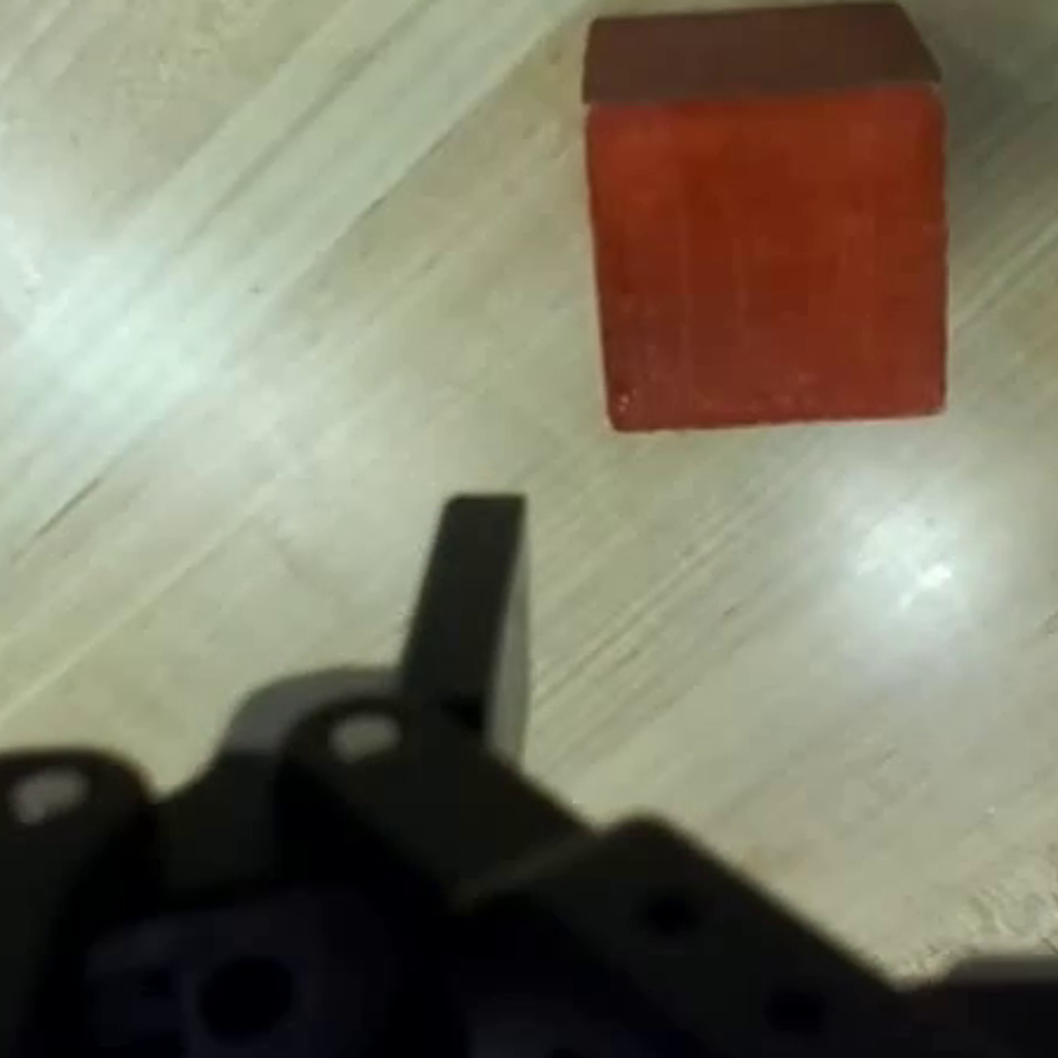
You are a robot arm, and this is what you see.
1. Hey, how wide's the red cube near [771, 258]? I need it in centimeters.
4.9 centimeters
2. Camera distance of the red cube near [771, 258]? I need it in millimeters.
240 millimeters
